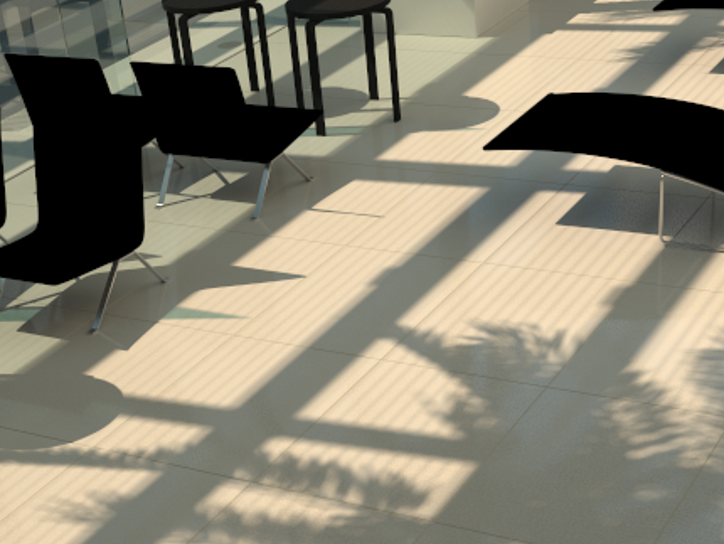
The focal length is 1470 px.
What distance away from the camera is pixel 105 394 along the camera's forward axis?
6.76 m

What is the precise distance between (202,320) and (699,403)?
2.54 meters

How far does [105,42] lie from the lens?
982 cm

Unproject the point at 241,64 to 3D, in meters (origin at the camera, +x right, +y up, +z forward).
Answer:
(-0.92, 1.54, 11.49)

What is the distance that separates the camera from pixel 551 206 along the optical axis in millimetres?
8333

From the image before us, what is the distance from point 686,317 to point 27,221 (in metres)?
4.06

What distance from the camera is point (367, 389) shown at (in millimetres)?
6569

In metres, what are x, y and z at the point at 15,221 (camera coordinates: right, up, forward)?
(-2.08, 0.29, 8.92)

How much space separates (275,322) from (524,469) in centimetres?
189

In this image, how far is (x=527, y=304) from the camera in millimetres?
7224

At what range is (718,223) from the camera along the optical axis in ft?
25.9

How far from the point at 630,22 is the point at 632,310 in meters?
4.92

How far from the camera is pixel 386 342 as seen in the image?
6979 mm

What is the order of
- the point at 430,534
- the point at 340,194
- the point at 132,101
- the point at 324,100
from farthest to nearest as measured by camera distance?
the point at 324,100 > the point at 132,101 > the point at 340,194 > the point at 430,534

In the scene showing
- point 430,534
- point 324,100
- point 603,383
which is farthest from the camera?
point 324,100

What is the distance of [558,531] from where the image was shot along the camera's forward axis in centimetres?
541

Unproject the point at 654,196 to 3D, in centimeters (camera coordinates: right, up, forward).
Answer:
(161, 40, 833)

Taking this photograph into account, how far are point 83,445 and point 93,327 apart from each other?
1.17 m

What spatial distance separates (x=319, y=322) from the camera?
7251 millimetres

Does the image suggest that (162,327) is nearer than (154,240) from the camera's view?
Yes

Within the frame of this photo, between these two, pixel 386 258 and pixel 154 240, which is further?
pixel 154 240

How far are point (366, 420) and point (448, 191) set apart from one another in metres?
2.66
